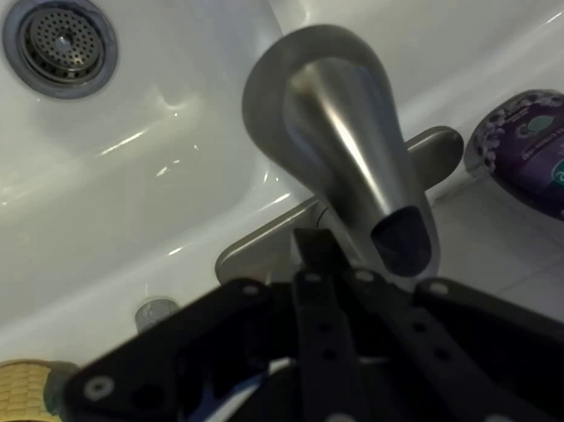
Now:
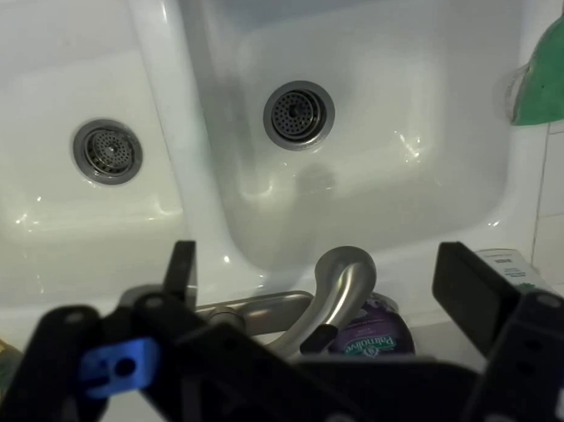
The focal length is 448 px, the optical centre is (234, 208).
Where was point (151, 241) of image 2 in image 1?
[177, 152]
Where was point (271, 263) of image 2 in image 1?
hidden
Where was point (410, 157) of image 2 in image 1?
out of view
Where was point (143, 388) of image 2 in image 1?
on the gripper
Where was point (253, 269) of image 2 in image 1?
hidden
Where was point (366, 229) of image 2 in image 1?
[486, 9]
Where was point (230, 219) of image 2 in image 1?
hidden
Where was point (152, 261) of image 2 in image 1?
[194, 175]
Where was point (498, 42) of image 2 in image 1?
out of view
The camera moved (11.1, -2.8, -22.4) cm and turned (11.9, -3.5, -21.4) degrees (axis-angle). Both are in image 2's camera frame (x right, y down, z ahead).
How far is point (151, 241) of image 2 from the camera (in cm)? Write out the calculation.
In image 1: (177, 152)
Lens distortion: small
With the camera's turn undone = (177, 152) rotated by (-11.9, 3.5, 21.4) degrees = (211, 232)
Shift in x = 211 - 151 = 60 px
Pixels from centre = 211 - 234 = -23 px
Depth = (focal length · move right - pixels from centre · move ahead) / shift = (448 · 11.1 - (-23) · (-22.4)) / 60 = (4972.8 - 515.2) / 60 = 4457.6 / 60 = 74.3 cm
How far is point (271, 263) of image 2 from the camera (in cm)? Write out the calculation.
In image 1: hidden, so can't triangulate
Depth by eye ≈ 62.5 cm
